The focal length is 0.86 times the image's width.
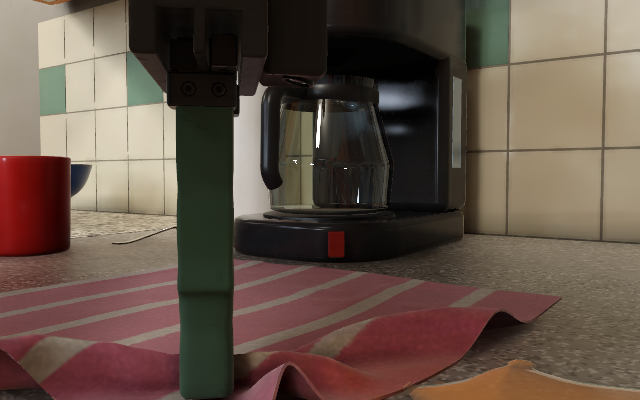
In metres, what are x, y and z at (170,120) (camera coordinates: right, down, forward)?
(-0.283, -0.150, 1.051)

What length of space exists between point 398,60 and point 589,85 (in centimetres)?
23.5

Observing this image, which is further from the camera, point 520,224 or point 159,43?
point 520,224

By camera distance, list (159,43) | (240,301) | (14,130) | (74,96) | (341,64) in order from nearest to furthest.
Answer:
(159,43) → (240,301) → (341,64) → (74,96) → (14,130)

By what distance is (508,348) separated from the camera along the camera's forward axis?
0.249m

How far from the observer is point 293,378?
7.23 inches

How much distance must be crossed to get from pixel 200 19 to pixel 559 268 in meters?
0.401

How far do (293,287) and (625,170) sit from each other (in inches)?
17.81

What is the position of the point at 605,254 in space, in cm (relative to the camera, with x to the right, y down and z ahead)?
(28.0, 5.3, 54.5)

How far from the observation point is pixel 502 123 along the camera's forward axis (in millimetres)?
705

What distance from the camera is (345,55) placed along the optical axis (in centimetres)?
55.3

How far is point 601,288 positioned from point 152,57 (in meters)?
0.343

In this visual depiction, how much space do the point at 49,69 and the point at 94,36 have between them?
0.591 feet

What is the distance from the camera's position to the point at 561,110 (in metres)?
0.665

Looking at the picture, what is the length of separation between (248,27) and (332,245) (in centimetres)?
33.5

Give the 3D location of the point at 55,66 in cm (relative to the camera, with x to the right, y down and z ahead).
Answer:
(-60.0, -30.3, 126.0)

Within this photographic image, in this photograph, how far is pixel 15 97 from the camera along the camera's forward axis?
1.363 m

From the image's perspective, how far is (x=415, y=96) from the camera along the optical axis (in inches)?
24.16

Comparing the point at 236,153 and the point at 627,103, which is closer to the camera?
the point at 627,103

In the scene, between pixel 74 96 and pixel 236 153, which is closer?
pixel 236 153

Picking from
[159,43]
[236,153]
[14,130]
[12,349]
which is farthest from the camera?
[14,130]

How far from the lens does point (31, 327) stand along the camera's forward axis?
0.280 m

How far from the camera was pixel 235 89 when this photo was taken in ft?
0.594
